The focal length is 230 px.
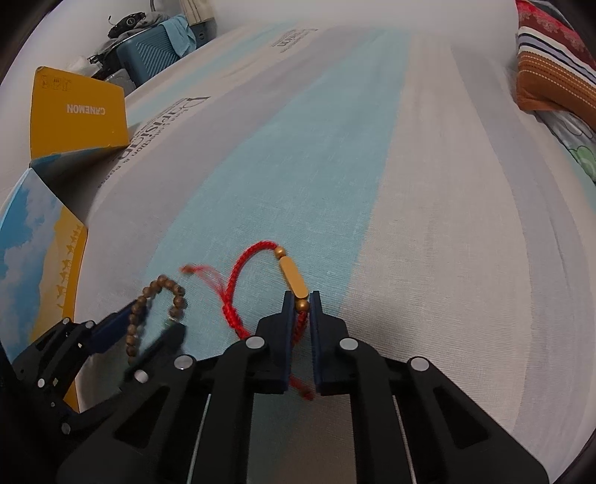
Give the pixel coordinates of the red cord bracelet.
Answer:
(238, 290)

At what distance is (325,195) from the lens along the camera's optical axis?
0.566 ft

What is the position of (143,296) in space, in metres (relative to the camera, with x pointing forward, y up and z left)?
(0.131, -0.038, 0.114)

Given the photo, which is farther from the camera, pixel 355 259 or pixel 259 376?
pixel 355 259

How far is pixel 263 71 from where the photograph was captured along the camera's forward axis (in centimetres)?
38.6

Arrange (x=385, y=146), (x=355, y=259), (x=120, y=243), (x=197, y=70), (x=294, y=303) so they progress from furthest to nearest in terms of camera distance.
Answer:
(x=197, y=70) → (x=385, y=146) → (x=120, y=243) → (x=355, y=259) → (x=294, y=303)

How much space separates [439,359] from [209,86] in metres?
0.57

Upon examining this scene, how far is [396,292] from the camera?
0.416 ft

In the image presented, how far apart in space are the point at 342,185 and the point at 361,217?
3.6 cm

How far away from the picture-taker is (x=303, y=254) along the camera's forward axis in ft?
0.48

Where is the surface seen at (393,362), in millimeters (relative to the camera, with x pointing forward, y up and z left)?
(72, -44, -33)

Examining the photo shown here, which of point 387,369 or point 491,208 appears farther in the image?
point 491,208

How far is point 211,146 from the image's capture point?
22.9 cm

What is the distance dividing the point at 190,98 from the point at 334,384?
504 mm

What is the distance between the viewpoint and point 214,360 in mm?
72

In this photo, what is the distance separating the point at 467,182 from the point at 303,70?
37.2 cm

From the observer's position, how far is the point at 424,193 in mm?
169

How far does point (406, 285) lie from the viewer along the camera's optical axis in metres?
0.13
